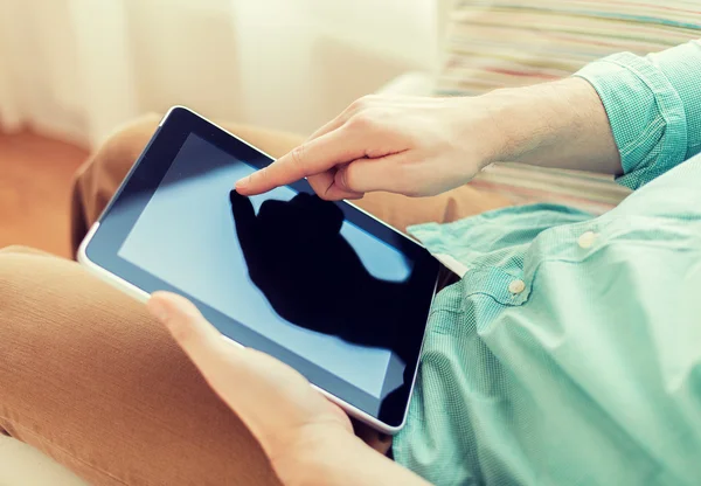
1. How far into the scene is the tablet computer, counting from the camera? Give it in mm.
about 676 mm
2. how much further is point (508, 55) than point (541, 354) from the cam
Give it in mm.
about 280 mm
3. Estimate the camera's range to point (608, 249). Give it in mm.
about 658 mm
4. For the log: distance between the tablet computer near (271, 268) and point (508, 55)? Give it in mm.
about 372 mm
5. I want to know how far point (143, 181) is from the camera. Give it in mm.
about 648 mm
